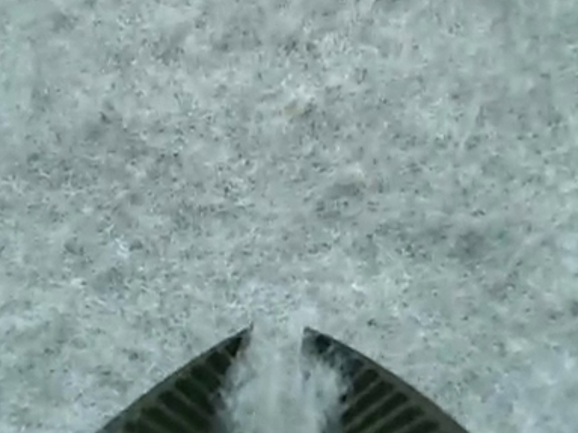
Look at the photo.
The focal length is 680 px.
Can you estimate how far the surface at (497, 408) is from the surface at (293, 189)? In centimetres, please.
5.9 centimetres

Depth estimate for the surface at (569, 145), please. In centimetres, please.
13.7 centimetres

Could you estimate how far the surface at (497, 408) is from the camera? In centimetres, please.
13.1 centimetres

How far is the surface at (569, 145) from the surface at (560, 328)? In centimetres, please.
3.6 centimetres

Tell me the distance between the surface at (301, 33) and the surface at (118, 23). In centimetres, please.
3.9 centimetres

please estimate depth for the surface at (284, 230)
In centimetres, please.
13.9 centimetres

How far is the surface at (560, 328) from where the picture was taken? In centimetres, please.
13.2 centimetres

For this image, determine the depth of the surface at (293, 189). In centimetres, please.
14.0 centimetres

